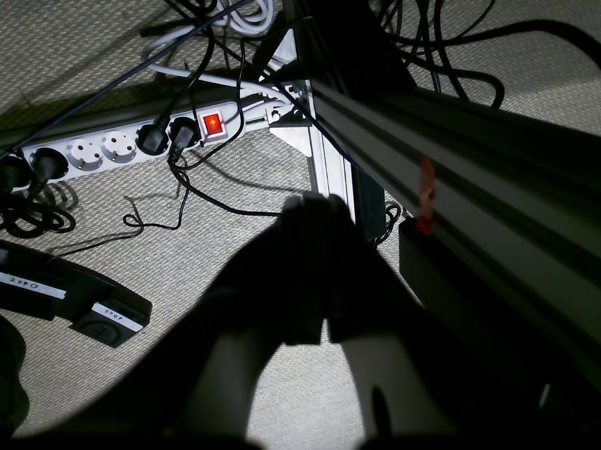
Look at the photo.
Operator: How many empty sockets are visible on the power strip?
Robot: Two empty sockets
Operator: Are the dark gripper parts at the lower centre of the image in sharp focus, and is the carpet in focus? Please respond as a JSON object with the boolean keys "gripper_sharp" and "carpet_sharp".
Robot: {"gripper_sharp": false, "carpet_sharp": true}
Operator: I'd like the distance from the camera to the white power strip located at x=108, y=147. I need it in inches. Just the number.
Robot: 17
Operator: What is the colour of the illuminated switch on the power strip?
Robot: The illuminated switch is red.
